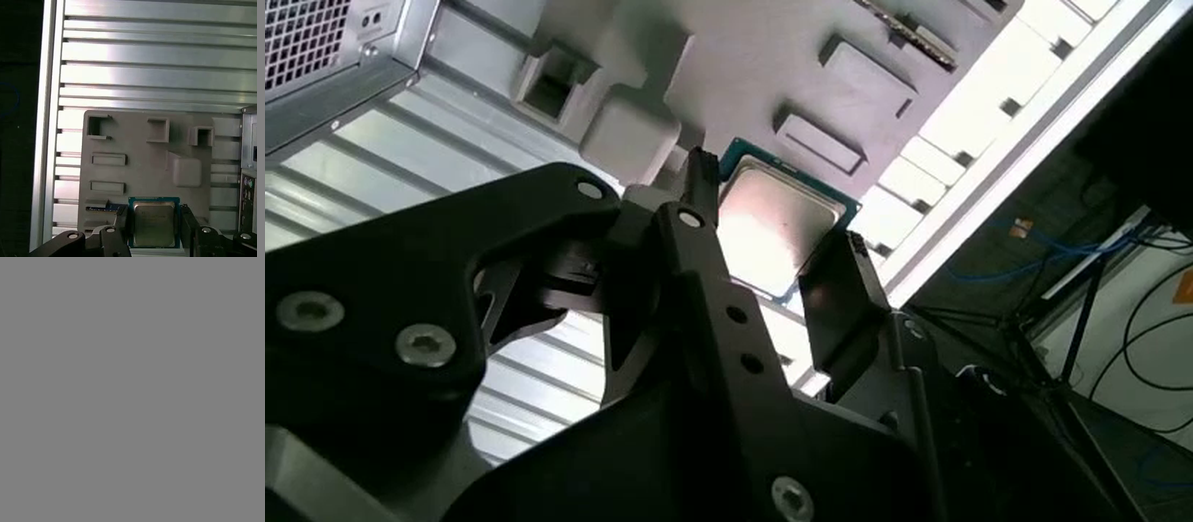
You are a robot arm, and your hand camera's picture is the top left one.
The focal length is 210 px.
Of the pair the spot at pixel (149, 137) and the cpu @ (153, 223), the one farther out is the spot at pixel (149, 137).
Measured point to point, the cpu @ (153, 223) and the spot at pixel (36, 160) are 28.4 cm apart.
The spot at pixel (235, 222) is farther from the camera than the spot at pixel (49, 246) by 24.9 cm.
